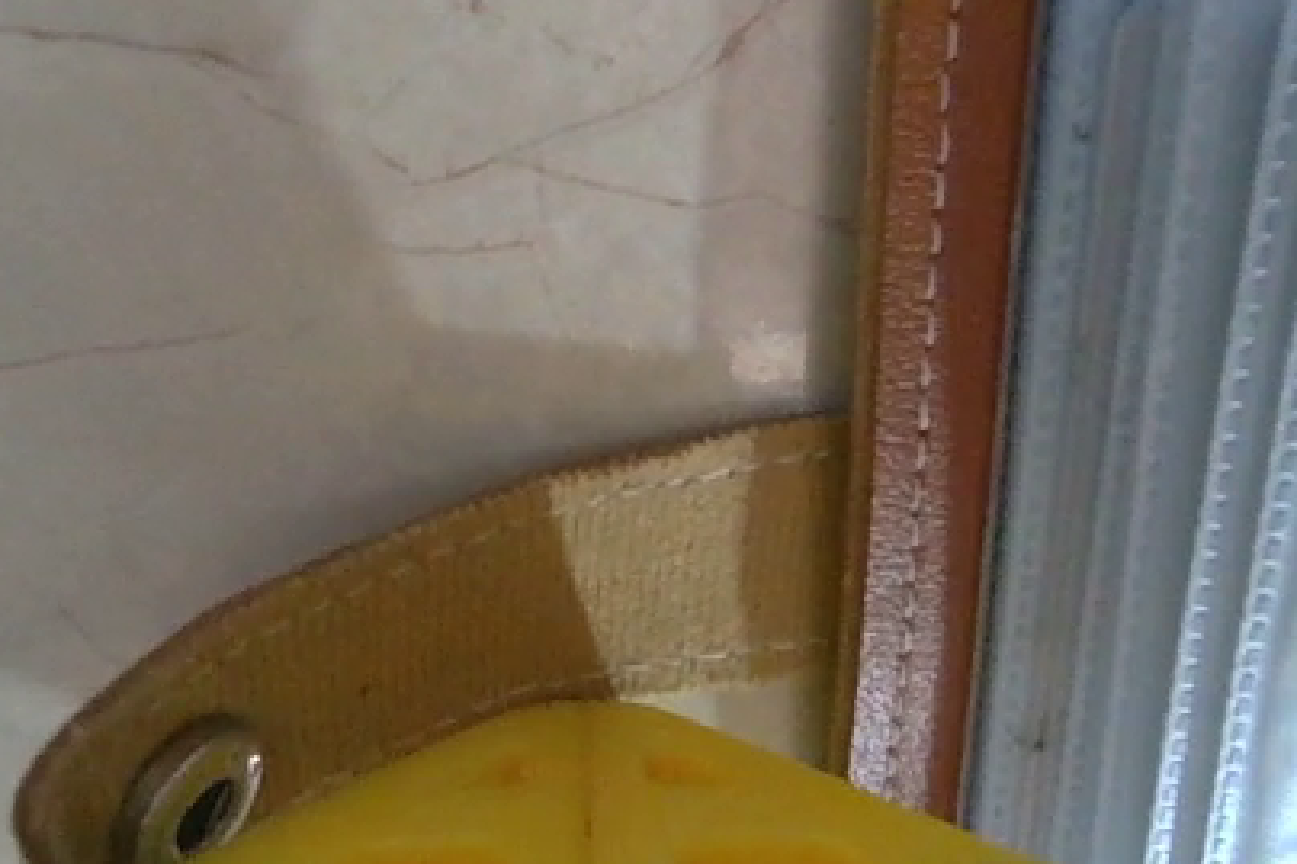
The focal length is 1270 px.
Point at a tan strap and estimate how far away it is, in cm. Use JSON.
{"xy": [656, 570], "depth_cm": 8.4}
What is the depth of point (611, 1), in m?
0.07
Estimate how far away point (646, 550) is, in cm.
8.4
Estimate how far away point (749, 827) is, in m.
0.07
